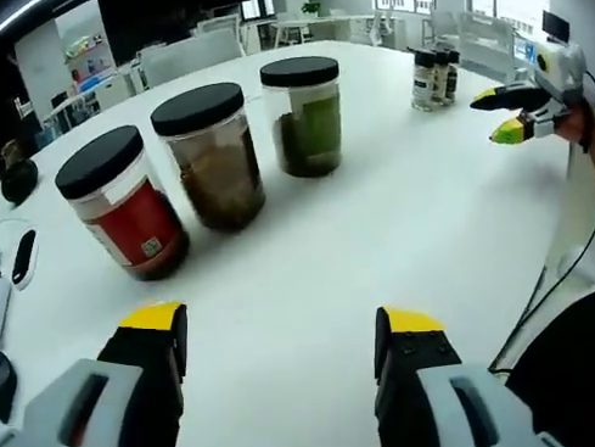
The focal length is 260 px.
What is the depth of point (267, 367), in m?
0.146
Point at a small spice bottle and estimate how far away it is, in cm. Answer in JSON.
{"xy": [425, 57], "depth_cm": 33.0}
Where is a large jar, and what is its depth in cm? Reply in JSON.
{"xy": [202, 123], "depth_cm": 18.0}
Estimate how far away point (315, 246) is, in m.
0.218
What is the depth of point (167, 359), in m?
0.069
